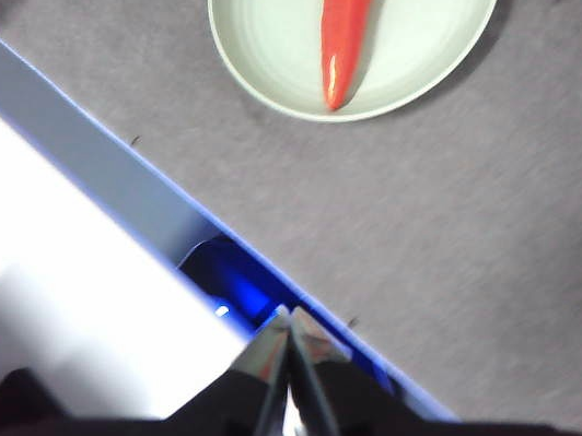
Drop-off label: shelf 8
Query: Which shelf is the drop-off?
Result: Shelf 8
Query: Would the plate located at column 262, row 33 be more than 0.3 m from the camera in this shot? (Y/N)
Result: Y
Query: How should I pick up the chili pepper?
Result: Grip it gently around the middle so its skin isn't crushed.
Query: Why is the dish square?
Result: It isn't square; the dish has a round, curved rim.
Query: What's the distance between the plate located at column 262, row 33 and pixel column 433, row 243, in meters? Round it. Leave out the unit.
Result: 0.20
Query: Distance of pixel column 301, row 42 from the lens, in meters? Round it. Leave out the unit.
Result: 0.37
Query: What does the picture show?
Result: A red pepper lies on a pale green dish on a grey surface, with a white and blue object and dark gripper fingers in the foreground.
